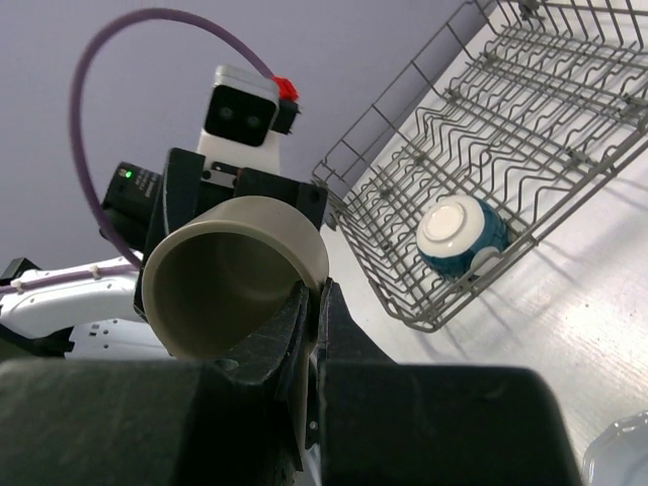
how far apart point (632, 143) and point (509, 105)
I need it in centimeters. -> 24.8 cm
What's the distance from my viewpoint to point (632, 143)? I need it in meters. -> 0.391 m
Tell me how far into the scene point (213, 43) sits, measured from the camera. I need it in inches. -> 25.5 in
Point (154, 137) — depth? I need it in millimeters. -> 674 mm
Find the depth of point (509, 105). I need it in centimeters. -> 61.1 cm
